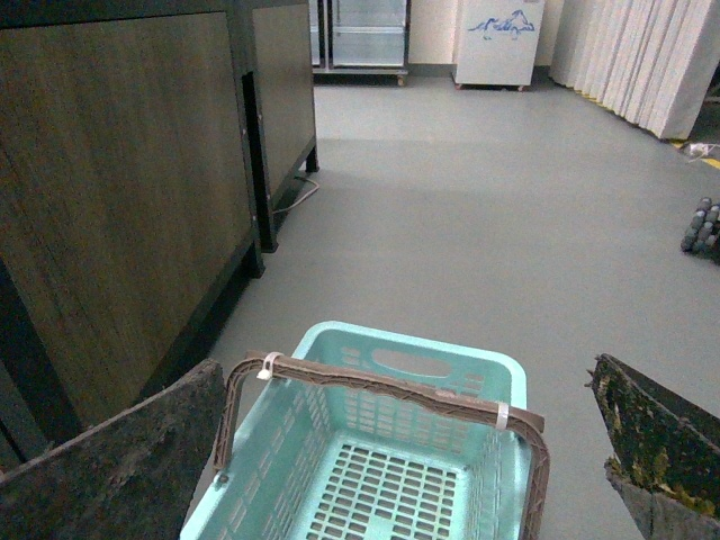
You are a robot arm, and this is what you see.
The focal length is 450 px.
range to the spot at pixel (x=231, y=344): 33.9 inches
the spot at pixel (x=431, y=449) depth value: 25.4 inches
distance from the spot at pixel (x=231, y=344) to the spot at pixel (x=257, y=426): 16.8 inches
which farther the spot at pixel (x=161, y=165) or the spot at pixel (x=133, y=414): The spot at pixel (x=161, y=165)
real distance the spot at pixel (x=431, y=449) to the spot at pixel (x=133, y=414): 24.9 inches
